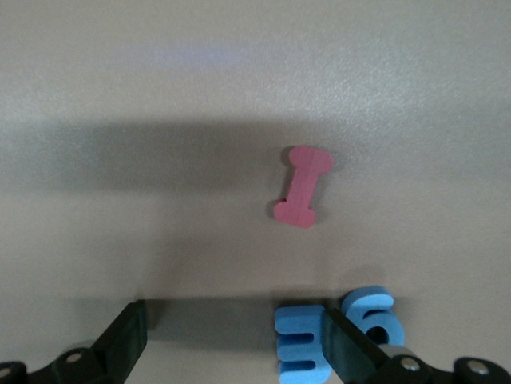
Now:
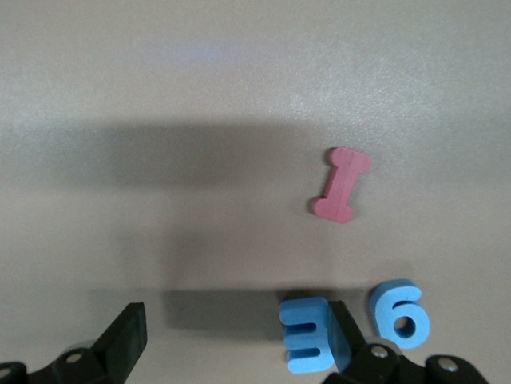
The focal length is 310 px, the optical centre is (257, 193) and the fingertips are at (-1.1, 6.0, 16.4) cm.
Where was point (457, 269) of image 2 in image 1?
[431, 274]
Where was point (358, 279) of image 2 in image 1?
[327, 287]
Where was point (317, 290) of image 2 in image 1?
[288, 298]
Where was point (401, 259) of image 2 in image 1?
[371, 265]
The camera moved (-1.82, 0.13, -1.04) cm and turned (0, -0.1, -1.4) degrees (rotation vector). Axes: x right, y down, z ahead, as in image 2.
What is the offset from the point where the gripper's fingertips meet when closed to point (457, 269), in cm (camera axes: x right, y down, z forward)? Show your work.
Match in image 1: (431, 274)
Lens distortion: small
Corrected for the turn = (431, 274) rotated by (0, 0.1, 1.4) degrees = (430, 278)
Disparity in x = 430 - 457 = -27 px
Pixels from centre = 430 - 257 = 173 px
Depth = (focal length × move right - pixels from centre × move ahead) / disparity = (310 × (-1.82) - 173 × (-1.04)) / (-27) = (-564.2 - (-179.92)) / (-27) = -384.28 / (-27) = 14.2 cm
Right of the camera = (x - centre x) × depth / focal length = (457 - 257) × 14.2 / 310 = 9.2 cm
Down from the camera = (y - centre y) × depth / focal length = (269 - 193) × 14.2 / 310 = 3.5 cm
From the fingertips = (right, down, depth) - fingertips = (9.2, 3.5, 14.2) - (-1.1, 6.0, 16.4) = (10.3, -2.5, -2.2) cm
Between the fingers? no
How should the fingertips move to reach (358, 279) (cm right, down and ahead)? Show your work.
Match in image 1: (327, 287)
Lens distortion: small
Corrected for the turn = (327, 287) rotated by (0, 0.1, 1.4) degrees = (325, 289)
Disparity in x = 325 - 358 = -33 px
Pixels from centre = 325 - 257 = 68 px
Depth = (focal length × move right - pixels from centre × move ahead) / disparity = (310 × (-1.82) - 68 × (-1.04)) / (-33) = (-564.2 - (-70.72)) / (-33) = -493.48 / (-33) = 15.0 cm
Right of the camera = (x - centre x) × depth / focal length = (358 - 257) × 15.0 / 310 = 4.9 cm
Down from the camera = (y - centre y) × depth / focal length = (279 - 193) × 15.0 / 310 = 4.2 cm
From the fingertips = (right, down, depth) - fingertips = (4.9, 4.2, 15.0) - (-1.1, 6.0, 16.4) = (6.0, -1.8, -1.4) cm
Between the fingers? no
